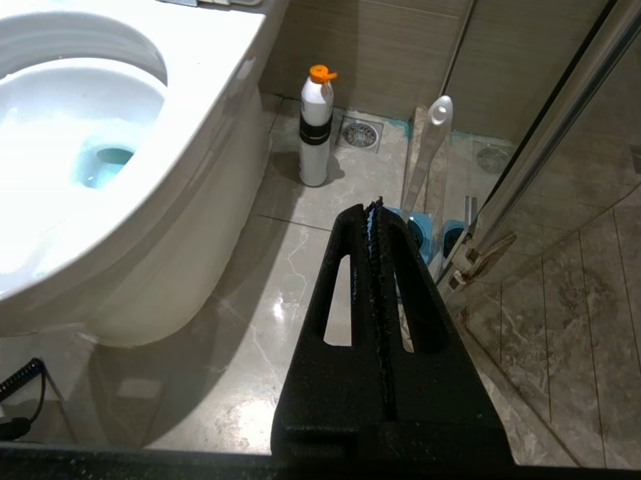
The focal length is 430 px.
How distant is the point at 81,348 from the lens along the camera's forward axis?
721 millimetres

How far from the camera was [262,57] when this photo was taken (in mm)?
583

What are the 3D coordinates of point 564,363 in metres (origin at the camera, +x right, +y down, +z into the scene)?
(0.411, 0.208, 0.724)

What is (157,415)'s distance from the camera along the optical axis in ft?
2.203

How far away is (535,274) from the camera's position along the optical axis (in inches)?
32.15

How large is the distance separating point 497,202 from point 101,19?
524mm

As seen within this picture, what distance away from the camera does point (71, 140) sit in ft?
2.061

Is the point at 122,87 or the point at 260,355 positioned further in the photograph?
the point at 260,355

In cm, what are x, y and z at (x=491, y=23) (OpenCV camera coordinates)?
(30.0, -38.4, 75.8)

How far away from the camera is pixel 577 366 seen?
72.2cm

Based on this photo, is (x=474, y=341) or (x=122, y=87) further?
(x=474, y=341)

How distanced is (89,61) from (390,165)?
1.996ft

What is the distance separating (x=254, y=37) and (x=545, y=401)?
0.695 metres

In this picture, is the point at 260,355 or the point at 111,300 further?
the point at 260,355

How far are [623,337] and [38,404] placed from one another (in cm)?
98.8

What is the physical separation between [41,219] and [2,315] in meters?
0.247

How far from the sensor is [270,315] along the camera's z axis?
2.505 ft

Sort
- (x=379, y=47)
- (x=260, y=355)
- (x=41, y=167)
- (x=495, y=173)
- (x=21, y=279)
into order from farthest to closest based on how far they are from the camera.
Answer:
(x=379, y=47) → (x=260, y=355) → (x=41, y=167) → (x=495, y=173) → (x=21, y=279)

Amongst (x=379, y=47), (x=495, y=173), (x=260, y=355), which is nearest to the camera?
(x=495, y=173)

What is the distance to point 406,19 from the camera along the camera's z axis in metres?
0.838

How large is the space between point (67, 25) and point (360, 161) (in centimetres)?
59.2

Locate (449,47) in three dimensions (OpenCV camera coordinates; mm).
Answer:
(259, -388, 866)

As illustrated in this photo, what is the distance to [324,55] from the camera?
937 millimetres
